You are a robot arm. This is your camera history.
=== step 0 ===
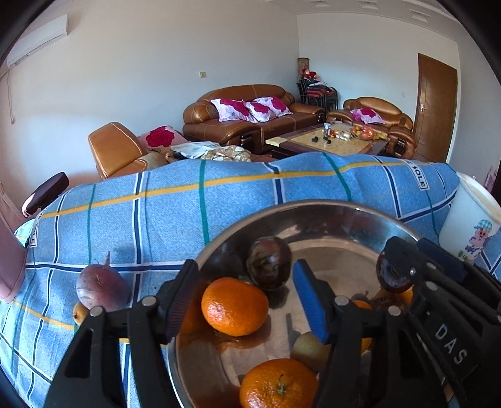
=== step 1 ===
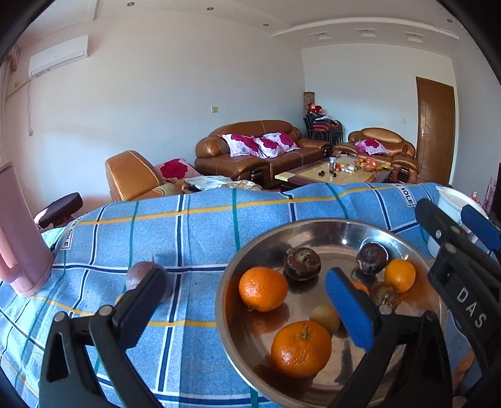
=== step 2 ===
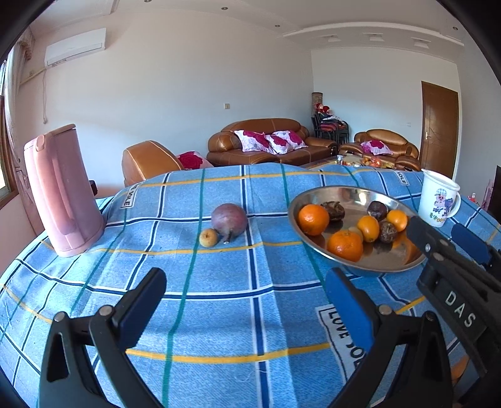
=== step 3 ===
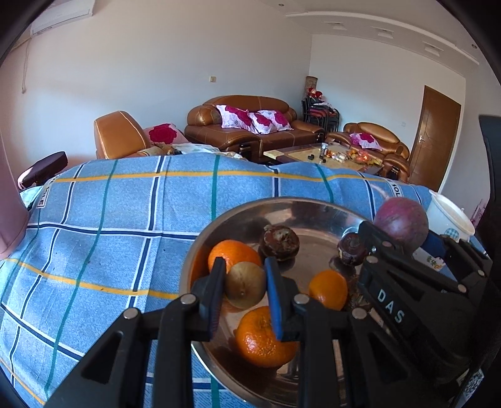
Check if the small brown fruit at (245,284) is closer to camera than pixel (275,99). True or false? True.
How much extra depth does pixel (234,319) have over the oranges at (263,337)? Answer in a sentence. The distance from the camera to pixel (234,319) minus the distance to the oranges at (263,337) comes out to 1.6 inches.
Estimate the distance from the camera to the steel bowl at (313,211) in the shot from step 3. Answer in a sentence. The steel bowl at (313,211) in the shot from step 3 is at a depth of 9.2 inches.
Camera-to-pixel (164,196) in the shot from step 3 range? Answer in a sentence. The depth of pixel (164,196) in the shot from step 3 is 8.8 inches.
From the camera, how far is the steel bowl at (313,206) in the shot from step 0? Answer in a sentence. Looking through the camera, the steel bowl at (313,206) in the shot from step 0 is about 7.2 inches away.
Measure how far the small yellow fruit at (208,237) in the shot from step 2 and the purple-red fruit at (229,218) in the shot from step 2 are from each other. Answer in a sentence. A string stretched from the small yellow fruit at (208,237) in the shot from step 2 to the purple-red fruit at (229,218) in the shot from step 2 would measure 1.5 inches.
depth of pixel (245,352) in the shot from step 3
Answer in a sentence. Pixel (245,352) in the shot from step 3 appears at a camera distance of 4.0 inches.
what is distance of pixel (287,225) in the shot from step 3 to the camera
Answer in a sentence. The photo places pixel (287,225) in the shot from step 3 at a depth of 9.1 inches.
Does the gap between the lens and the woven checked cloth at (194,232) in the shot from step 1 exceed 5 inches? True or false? True.
